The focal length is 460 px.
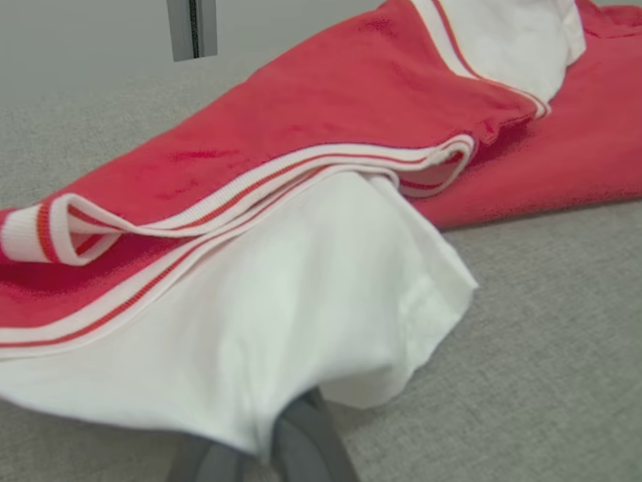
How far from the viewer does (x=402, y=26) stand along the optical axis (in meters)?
0.241

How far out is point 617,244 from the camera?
7.97 inches

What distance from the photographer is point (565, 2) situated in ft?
0.954

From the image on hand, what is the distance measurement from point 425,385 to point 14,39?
61.5 centimetres

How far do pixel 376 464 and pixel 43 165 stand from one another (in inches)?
7.70

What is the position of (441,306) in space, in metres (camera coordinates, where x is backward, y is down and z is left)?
(-0.147, 0.021, -0.037)

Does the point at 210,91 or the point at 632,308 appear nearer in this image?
the point at 632,308

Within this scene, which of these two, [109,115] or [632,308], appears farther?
[109,115]

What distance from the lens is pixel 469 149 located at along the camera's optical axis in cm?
19.2

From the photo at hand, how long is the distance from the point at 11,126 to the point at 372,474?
0.843 feet

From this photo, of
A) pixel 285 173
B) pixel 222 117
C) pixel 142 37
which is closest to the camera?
pixel 285 173

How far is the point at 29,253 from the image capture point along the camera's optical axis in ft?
0.374

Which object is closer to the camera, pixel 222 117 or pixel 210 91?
pixel 222 117

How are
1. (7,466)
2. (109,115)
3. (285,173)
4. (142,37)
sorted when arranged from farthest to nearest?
(142,37) → (109,115) → (285,173) → (7,466)

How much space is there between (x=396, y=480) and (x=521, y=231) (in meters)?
0.125

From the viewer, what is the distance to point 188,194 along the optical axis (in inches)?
6.26

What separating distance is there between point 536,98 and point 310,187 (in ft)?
0.457

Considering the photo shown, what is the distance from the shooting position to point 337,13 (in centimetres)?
70.5

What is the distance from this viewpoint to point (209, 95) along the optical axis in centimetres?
27.9

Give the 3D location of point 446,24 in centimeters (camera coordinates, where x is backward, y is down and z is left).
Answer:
(-24.7, -10.6, -6.1)

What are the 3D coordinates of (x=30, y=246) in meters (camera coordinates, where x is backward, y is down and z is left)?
(-0.114, 0.001, 0.076)

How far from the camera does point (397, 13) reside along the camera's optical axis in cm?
24.4

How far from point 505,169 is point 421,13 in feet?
0.311
